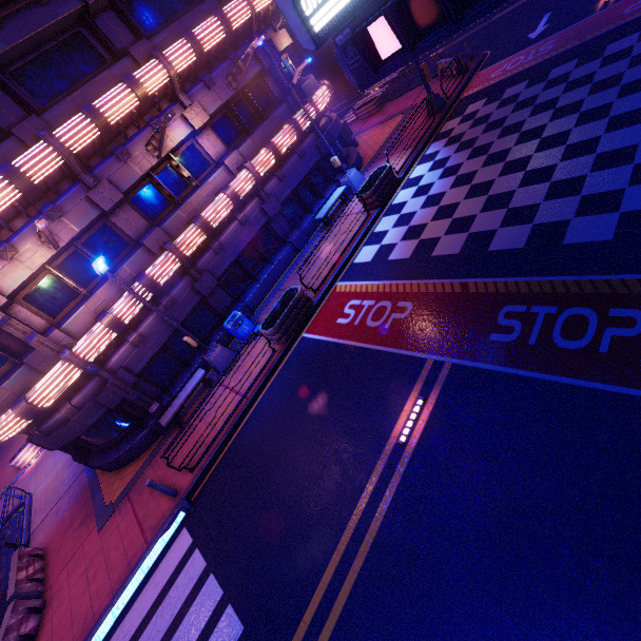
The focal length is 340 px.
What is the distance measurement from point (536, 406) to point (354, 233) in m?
10.4

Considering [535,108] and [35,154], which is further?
[535,108]

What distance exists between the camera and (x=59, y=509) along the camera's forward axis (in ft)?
50.0

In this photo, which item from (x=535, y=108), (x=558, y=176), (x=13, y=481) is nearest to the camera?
(x=558, y=176)

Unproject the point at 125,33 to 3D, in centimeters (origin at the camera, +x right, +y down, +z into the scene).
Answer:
(-725, -1072, 1247)

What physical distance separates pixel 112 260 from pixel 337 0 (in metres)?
12.2

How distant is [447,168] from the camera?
14142mm

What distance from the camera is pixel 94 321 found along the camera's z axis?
12193 millimetres

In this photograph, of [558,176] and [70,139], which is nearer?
[558,176]

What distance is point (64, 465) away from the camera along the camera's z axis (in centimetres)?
1829

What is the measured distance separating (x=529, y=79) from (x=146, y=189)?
679 inches

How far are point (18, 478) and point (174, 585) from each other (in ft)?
66.6

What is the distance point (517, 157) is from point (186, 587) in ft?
53.5

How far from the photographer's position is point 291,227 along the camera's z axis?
694 inches

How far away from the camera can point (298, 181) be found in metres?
17.2

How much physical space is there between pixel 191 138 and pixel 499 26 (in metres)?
22.6

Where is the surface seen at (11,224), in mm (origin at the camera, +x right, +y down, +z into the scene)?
(-9821, -3068, 10742)

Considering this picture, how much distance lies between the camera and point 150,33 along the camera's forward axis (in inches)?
520

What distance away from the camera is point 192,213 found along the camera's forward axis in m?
14.0

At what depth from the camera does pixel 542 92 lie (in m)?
13.4

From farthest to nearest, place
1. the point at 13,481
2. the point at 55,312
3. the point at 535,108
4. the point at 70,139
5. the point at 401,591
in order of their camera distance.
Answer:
the point at 13,481
the point at 535,108
the point at 55,312
the point at 70,139
the point at 401,591

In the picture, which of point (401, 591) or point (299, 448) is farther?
point (299, 448)

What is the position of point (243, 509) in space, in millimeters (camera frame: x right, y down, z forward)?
(-2042, 5005, 9025)
